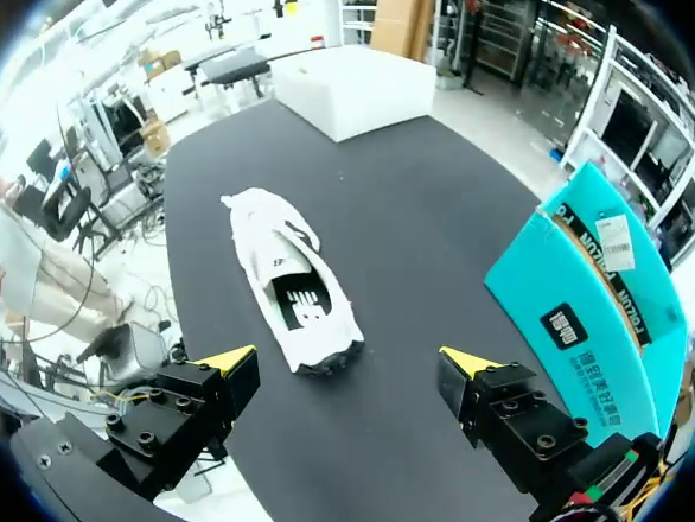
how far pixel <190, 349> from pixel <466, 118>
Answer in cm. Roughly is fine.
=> Estimated: 288 cm.
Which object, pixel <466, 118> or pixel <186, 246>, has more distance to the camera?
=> Pixel <466, 118> is more distant.
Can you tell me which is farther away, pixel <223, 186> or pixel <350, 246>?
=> It would be pixel <223, 186>.
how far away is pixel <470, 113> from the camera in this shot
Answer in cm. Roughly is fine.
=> 220 cm from the camera.
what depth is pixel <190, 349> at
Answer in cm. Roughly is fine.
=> Close to 28 cm.
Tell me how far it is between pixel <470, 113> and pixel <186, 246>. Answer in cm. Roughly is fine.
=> They're about 294 cm apart.
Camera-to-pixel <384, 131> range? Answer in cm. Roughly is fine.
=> Maybe 53 cm.
